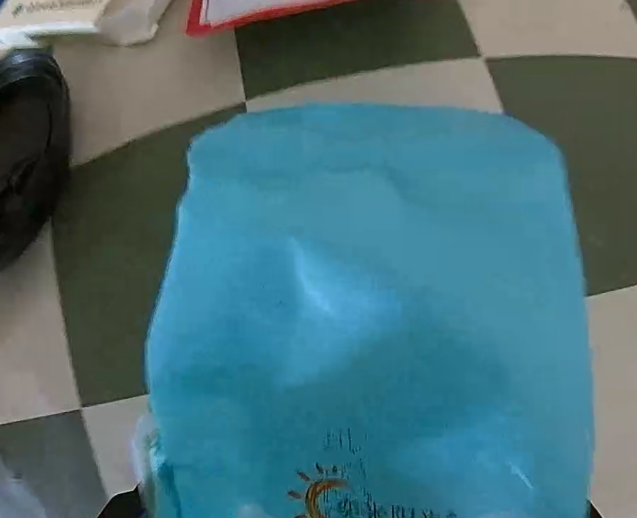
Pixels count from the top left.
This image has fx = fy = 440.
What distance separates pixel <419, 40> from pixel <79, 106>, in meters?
0.151 metres
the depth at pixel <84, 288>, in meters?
0.162 metres
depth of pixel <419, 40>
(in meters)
0.156 metres
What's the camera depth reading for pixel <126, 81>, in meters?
0.174 metres
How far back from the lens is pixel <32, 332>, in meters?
0.162 metres
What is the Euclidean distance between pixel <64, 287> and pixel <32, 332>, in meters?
0.027 metres
